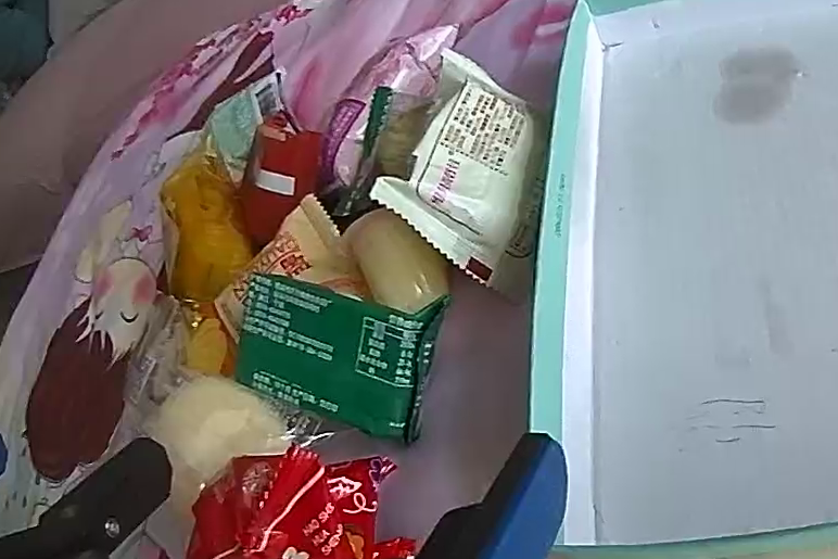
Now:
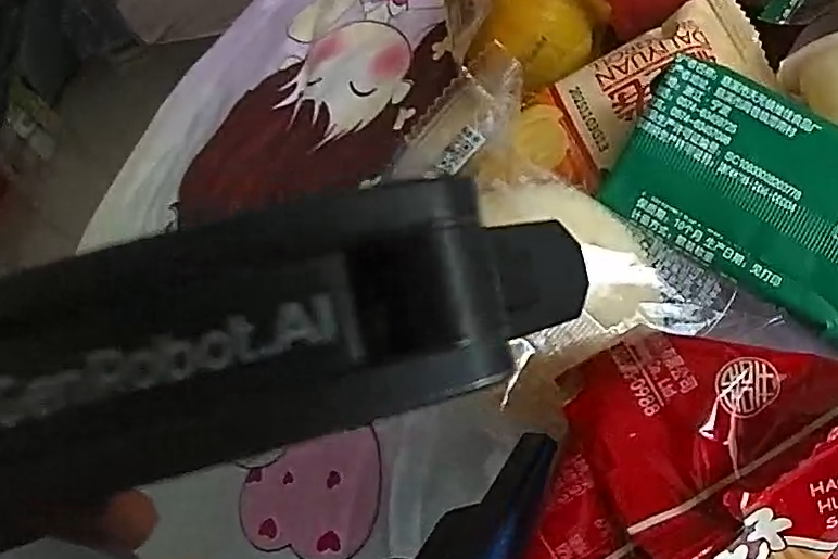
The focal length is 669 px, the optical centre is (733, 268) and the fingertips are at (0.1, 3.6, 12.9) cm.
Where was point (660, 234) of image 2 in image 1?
[269, 393]
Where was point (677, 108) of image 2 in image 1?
[258, 310]
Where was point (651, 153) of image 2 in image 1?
[252, 343]
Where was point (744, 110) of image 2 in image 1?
[290, 302]
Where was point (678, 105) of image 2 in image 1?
[258, 308]
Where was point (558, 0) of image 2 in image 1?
[219, 227]
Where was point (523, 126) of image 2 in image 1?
[200, 336]
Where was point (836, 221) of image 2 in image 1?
[355, 360]
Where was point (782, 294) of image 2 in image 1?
[341, 415]
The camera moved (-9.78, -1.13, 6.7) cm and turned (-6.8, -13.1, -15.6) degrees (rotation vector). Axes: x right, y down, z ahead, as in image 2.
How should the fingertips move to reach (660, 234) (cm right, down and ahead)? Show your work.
In image 1: (269, 393)
Lens distortion: too large to triangulate
Depth by eye ≈ 15.0 cm
Right of the camera = (x - centre x) · depth / focal length = (660 - 733) · 15.0 / 669 = -1.6 cm
Down from the camera = (y - centre y) · depth / focal length = (234 - 268) · 15.0 / 669 = -0.8 cm
From the fingertips = (right, down, depth) - fingertips = (-1.6, -0.8, 15.0) - (0.1, 3.6, 12.9) = (-1.7, -4.4, 2.1) cm
Between the fingers? no
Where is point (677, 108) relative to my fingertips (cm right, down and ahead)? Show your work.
In image 1: (258, 310)
Lens distortion: too large to triangulate
Depth by eye ≈ 14.6 cm
Right of the camera = (x - centre x) · depth / focal length = (677 - 733) · 14.6 / 669 = -1.2 cm
Down from the camera = (y - centre y) · depth / focal length = (108 - 268) · 14.6 / 669 = -3.5 cm
From the fingertips = (right, down, depth) - fingertips = (-1.2, -3.5, 14.6) - (0.1, 3.6, 12.9) = (-1.3, -7.1, 1.7) cm
Between the fingers? no
